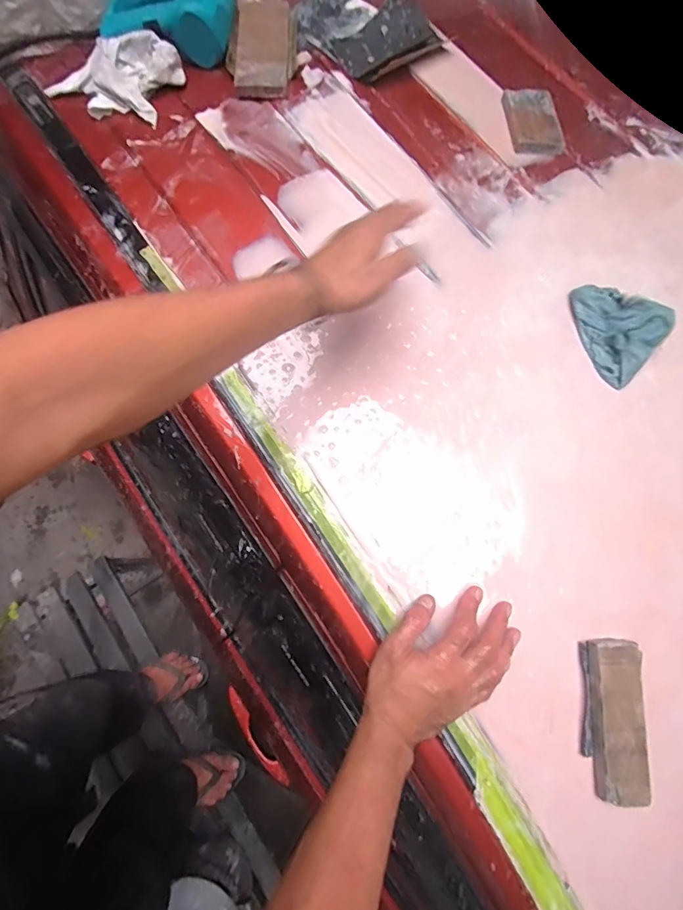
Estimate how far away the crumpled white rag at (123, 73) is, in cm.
61.9
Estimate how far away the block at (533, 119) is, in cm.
65.1
